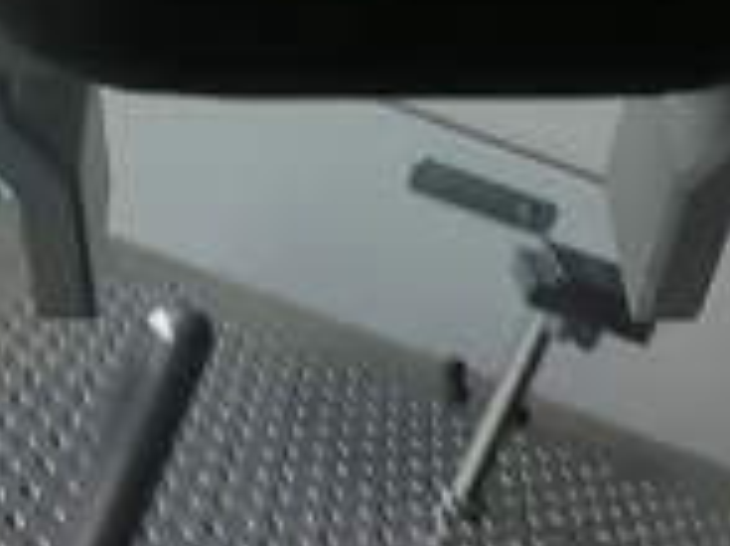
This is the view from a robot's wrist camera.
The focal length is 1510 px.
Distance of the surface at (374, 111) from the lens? The depth is 1.161 m.
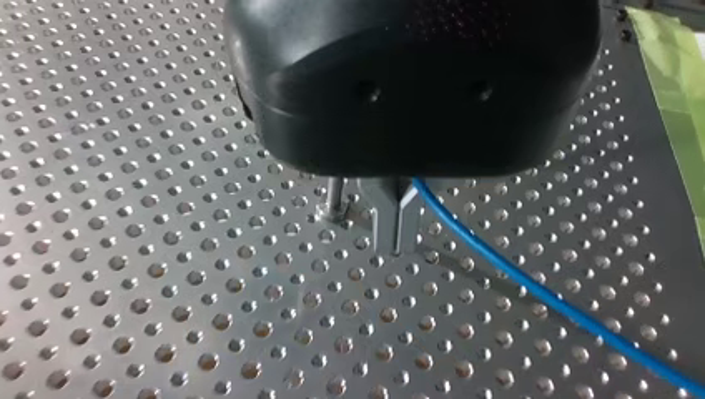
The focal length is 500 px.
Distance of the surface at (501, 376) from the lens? The depth is 0.248 m.
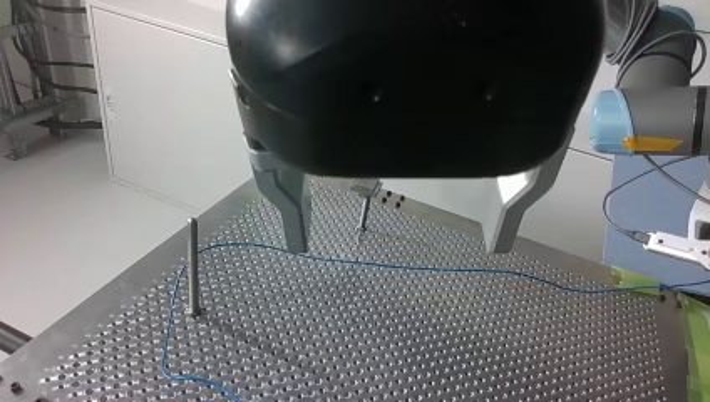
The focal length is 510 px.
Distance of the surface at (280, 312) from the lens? The depth is 0.723 m.
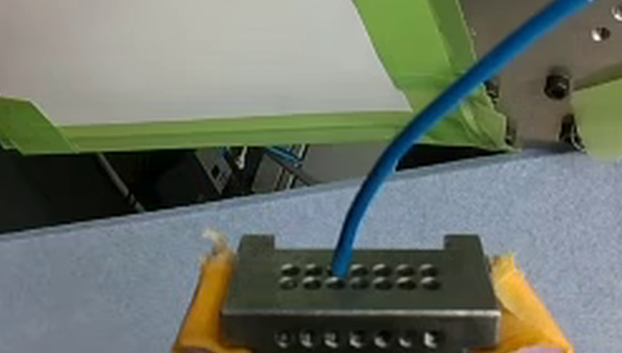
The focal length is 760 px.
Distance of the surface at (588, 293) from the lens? The depth is 0.413 m.
